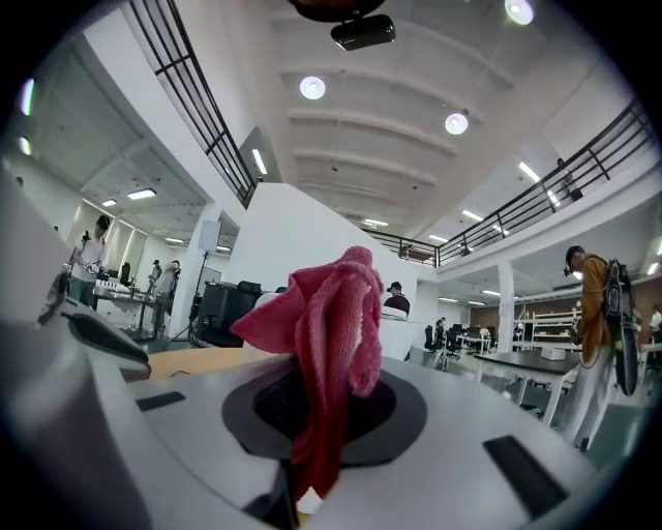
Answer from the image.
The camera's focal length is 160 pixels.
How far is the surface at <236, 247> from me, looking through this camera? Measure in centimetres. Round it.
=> It's about 311 centimetres away.
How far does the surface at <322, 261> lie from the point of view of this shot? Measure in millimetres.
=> The surface at <322, 261> sits about 3078 millimetres away.
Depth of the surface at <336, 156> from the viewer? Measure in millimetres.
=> The depth is 5076 millimetres.
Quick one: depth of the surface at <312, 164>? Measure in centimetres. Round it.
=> About 558 centimetres from the camera.
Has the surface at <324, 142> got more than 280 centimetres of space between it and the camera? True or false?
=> True
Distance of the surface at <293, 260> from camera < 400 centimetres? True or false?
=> True
